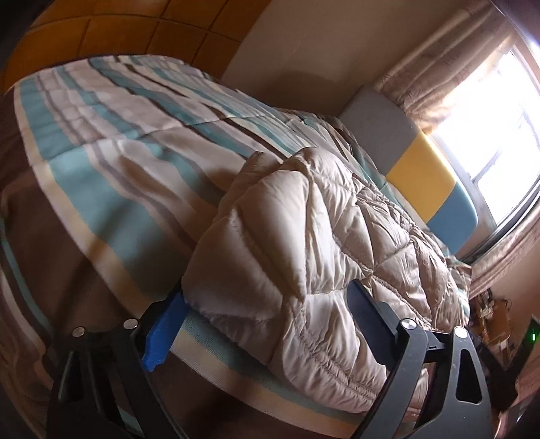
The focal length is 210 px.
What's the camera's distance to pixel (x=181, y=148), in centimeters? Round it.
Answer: 21 centimeters
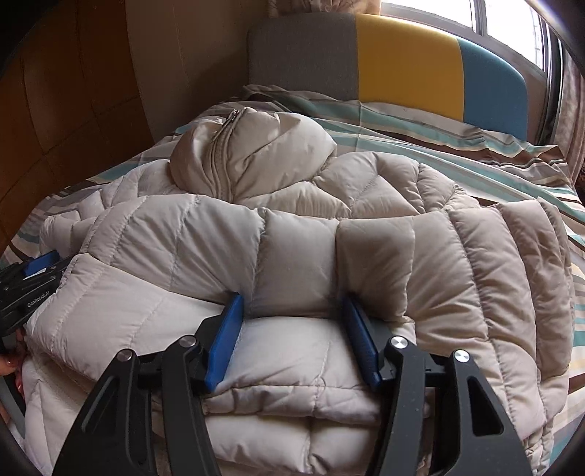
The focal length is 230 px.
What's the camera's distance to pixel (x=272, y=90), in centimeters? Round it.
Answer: 58 centimeters
